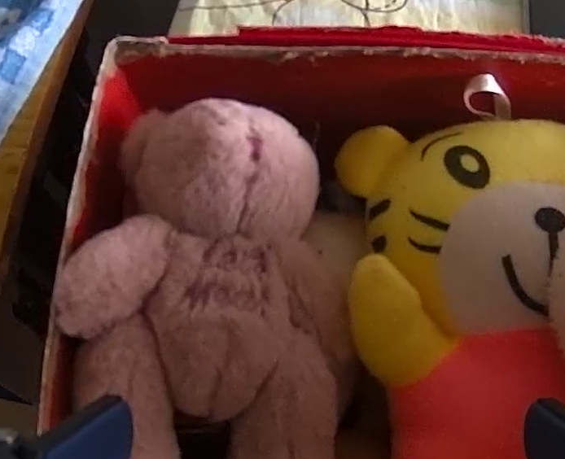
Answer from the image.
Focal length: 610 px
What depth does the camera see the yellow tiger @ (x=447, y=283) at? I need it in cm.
19.5 cm.
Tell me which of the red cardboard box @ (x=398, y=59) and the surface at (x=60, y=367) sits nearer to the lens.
The surface at (x=60, y=367).
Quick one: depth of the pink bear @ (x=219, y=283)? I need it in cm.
18.2 cm.
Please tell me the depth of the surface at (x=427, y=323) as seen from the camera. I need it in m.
0.197 m.
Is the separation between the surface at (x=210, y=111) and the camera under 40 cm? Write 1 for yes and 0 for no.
1
